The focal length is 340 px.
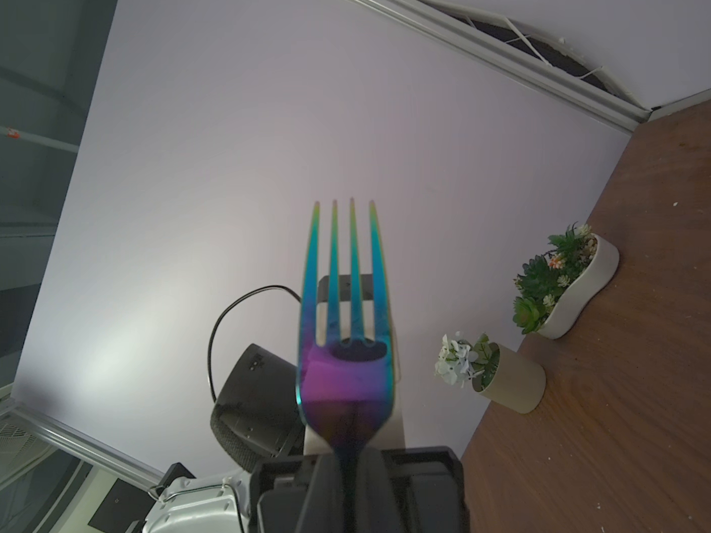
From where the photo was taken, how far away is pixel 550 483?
0.434 meters

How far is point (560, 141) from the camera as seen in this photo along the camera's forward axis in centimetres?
65.9

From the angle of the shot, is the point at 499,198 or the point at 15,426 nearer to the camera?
the point at 499,198

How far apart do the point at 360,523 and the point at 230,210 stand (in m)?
0.700

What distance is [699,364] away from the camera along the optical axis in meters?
0.330

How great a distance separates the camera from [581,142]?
65.6 cm

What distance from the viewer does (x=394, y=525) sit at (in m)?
0.065

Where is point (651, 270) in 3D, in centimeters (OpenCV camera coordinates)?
(34.6, 0.5, 42.6)

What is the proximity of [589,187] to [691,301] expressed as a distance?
355mm

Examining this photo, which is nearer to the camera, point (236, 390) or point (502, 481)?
point (236, 390)

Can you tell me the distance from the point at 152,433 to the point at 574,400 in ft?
2.768

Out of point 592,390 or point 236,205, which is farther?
point 236,205

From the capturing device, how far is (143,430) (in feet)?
2.488

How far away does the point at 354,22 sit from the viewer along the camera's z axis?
2.131 ft

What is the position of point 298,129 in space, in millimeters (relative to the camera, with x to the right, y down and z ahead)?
(-114, -253, 673)

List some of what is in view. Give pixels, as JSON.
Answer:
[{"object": "iridescent fork", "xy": [345, 384]}]

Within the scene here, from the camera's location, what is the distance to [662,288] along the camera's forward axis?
1.316 feet
